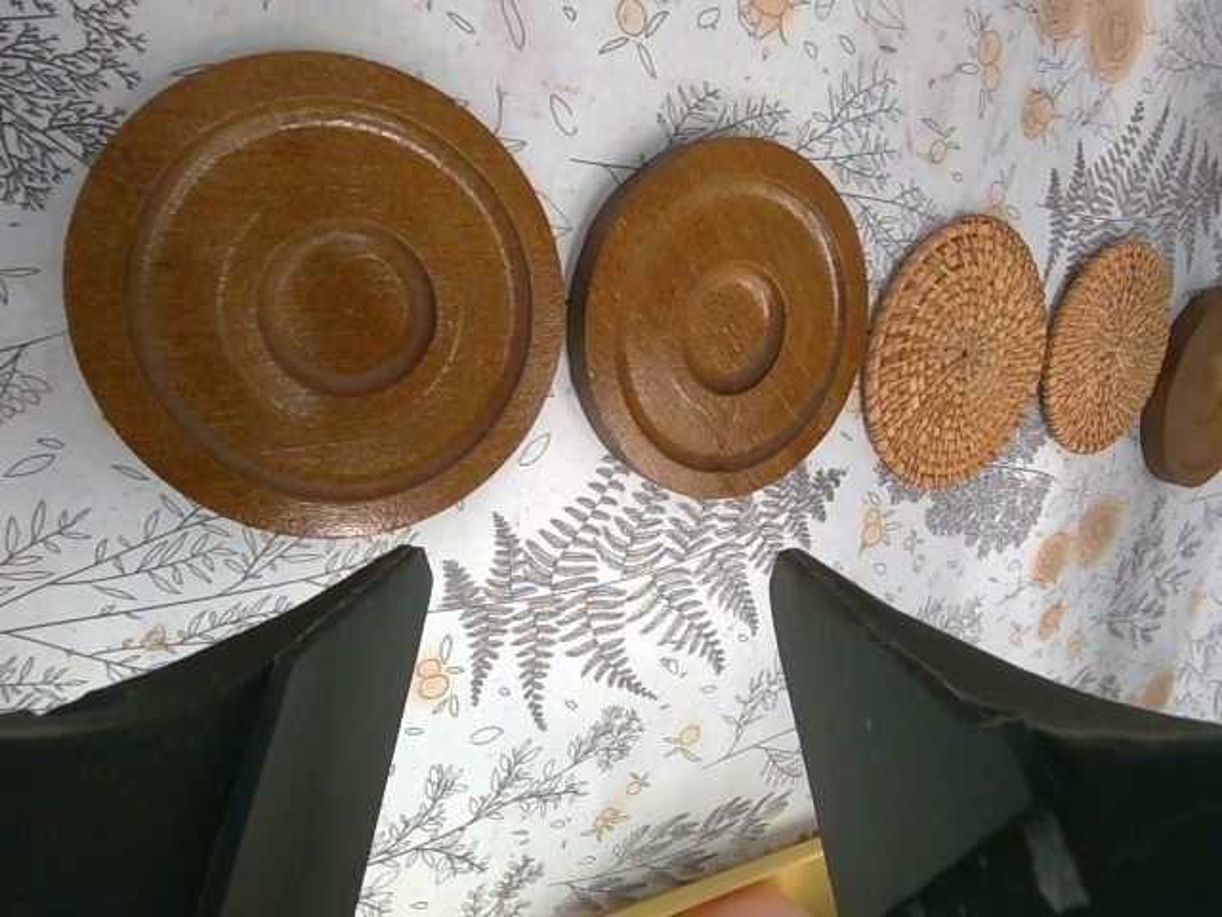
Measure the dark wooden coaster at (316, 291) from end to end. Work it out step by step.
Real size: about 10.7 cm
Opposite edges: (65, 293), (562, 293)
Size in the image = 562 - 65 = 497 px
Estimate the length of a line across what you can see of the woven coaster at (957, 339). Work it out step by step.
Real size: about 10.5 cm
Opposite edges: (913, 481), (1000, 222)
Size in the image = sqrt((1000 - 913)^2 + (481 - 222)^2) = 273 px
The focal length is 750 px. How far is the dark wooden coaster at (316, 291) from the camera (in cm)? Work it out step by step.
Distance from the camera = focal length * real size / size in the image = 750 * 10.7 / 497 = 16.1 cm
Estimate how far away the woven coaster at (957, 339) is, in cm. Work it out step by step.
Distance from the camera = focal length * real size / size in the image = 750 * 10.5 / 273 = 28.8 cm
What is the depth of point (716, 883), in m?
0.287
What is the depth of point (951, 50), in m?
0.257
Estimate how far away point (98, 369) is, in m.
0.148
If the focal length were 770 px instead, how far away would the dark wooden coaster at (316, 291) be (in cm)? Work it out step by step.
Distance from the camera = focal length * real size / size in the image = 770 * 10.7 / 497 = 16.6 cm
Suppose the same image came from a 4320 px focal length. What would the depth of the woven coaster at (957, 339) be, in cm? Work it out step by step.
Distance from the camera = focal length * real size / size in the image = 4320 * 10.5 / 273 = 166.2 cm
